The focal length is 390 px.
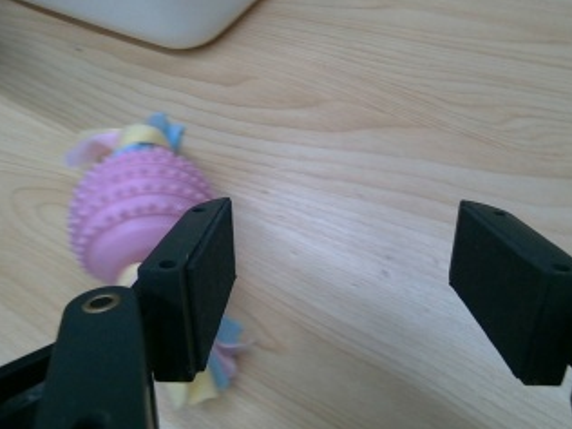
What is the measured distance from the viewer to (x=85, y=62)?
278 mm

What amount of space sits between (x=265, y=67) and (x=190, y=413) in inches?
7.63

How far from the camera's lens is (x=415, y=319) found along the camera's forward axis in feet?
0.505

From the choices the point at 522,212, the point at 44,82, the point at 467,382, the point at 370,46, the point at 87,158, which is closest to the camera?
the point at 467,382

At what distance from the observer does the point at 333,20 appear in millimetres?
262

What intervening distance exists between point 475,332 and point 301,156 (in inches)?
4.55

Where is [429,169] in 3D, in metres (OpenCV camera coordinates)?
(0.071, -0.022, 0.189)

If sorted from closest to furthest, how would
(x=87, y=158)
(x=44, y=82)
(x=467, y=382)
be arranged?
(x=467, y=382), (x=87, y=158), (x=44, y=82)

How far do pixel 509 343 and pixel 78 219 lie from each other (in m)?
0.136

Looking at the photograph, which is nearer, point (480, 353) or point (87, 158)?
point (480, 353)

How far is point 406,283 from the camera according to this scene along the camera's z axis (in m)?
0.162

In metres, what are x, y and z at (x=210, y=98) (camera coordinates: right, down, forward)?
(-0.045, -0.070, 0.239)

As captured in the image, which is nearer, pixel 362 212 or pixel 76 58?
pixel 362 212

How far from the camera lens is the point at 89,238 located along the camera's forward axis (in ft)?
0.450

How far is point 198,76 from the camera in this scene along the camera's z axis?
252 mm

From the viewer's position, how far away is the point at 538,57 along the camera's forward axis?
217 mm

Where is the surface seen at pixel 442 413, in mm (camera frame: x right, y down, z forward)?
(56, 71, 136)

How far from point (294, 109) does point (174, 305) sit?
0.561 ft

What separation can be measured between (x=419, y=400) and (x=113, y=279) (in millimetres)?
118

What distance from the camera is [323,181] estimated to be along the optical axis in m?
0.195

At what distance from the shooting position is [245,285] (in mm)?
173

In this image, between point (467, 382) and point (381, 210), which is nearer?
point (467, 382)

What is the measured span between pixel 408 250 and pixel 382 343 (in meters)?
0.042
